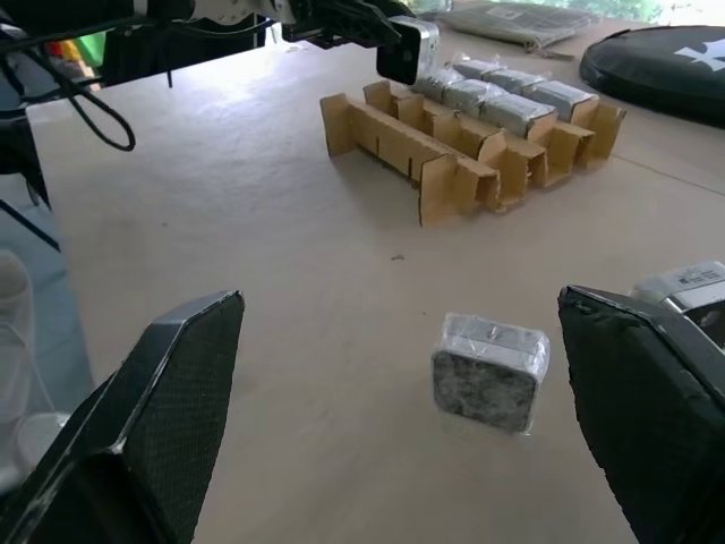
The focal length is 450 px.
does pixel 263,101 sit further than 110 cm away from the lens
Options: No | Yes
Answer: No
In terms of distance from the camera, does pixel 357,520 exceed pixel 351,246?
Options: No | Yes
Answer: No
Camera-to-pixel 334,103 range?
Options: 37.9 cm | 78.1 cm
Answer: 37.9 cm
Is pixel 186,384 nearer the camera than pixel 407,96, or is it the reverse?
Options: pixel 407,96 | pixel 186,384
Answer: pixel 186,384
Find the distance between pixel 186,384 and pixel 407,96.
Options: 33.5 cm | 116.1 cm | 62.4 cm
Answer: 33.5 cm
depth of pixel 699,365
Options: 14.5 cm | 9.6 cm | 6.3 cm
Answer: 6.3 cm
